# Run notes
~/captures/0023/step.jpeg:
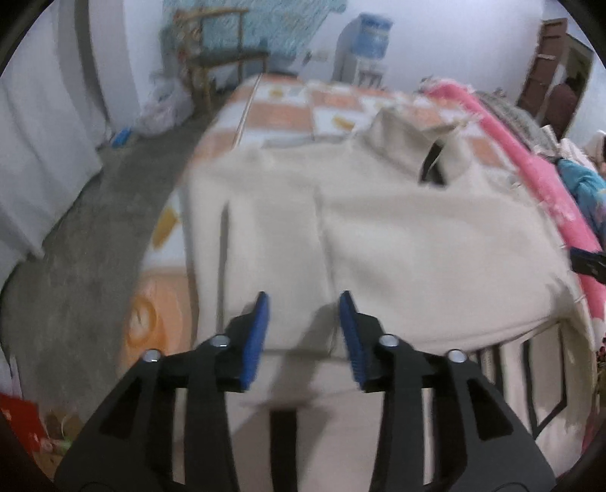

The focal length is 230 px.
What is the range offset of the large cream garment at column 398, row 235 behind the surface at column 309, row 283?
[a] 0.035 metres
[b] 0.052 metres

a

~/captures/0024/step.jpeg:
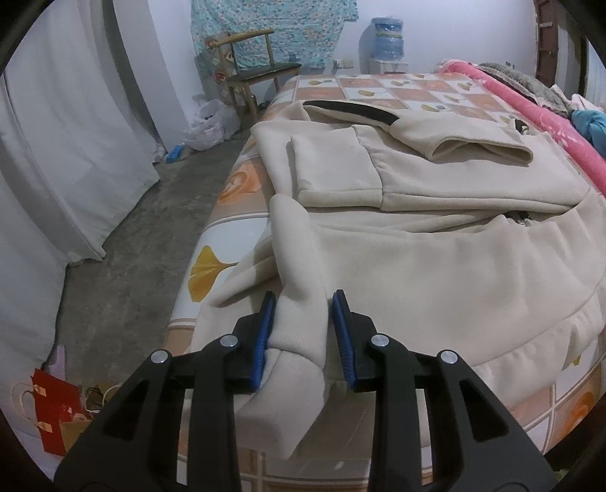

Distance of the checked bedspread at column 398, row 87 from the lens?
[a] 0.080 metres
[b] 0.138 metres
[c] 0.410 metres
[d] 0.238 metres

c

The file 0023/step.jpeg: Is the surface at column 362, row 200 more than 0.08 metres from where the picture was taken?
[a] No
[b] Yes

b

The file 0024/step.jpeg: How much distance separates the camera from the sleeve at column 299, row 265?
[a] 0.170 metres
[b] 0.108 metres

b

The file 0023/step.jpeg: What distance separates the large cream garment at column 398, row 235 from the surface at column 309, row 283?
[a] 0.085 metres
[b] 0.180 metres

a

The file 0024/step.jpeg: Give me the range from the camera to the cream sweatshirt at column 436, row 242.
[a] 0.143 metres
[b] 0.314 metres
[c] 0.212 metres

a

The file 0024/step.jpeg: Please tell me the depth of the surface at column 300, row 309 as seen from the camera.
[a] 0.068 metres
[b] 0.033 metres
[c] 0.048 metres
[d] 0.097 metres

d

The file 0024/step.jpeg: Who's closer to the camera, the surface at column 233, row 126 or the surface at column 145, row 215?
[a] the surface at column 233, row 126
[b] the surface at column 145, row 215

b

